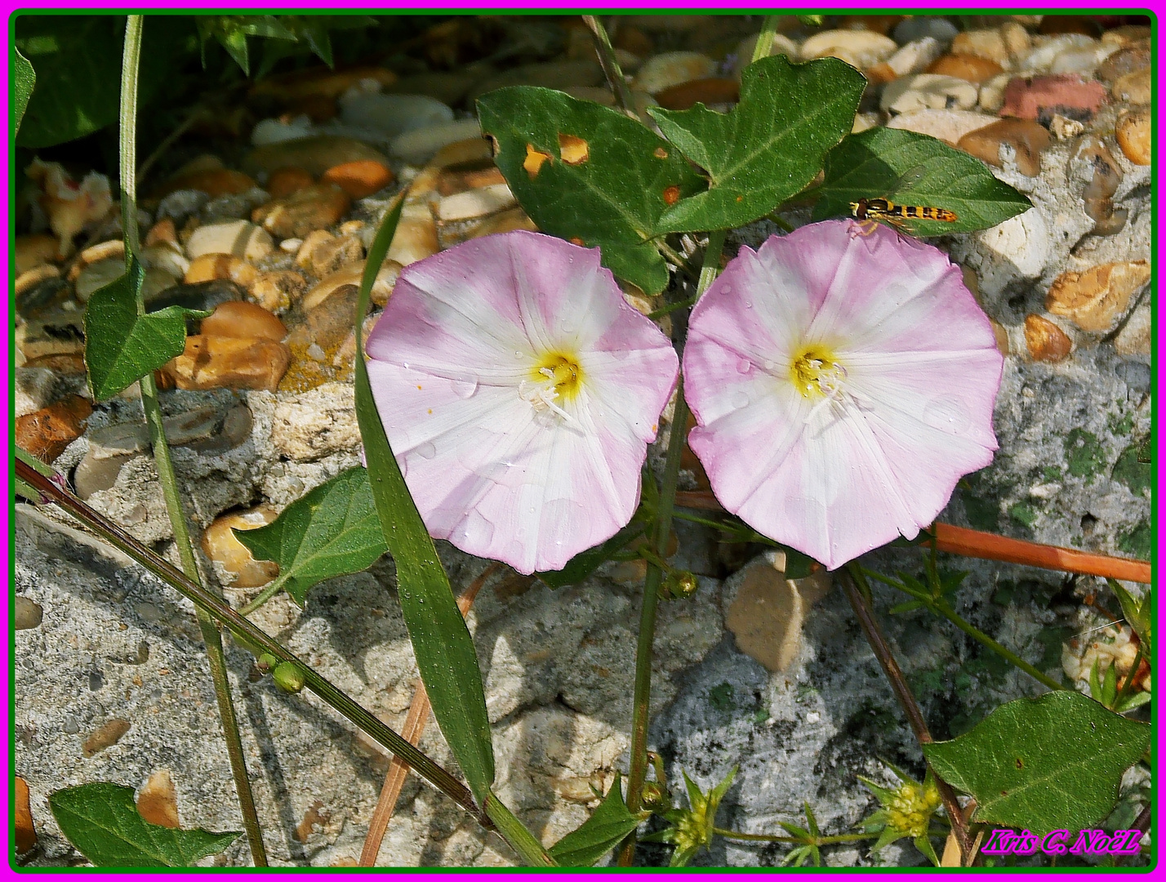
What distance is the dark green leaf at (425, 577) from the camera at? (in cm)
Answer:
~13.6 centimeters
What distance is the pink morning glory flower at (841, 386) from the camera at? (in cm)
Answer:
~14.8 centimeters
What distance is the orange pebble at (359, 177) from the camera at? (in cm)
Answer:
~18.5 centimeters
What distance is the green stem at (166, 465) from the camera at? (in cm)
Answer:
~15.3 centimeters
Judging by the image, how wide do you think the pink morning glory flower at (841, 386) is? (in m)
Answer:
~0.034 meters
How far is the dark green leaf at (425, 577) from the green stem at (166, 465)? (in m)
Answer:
~0.036 meters
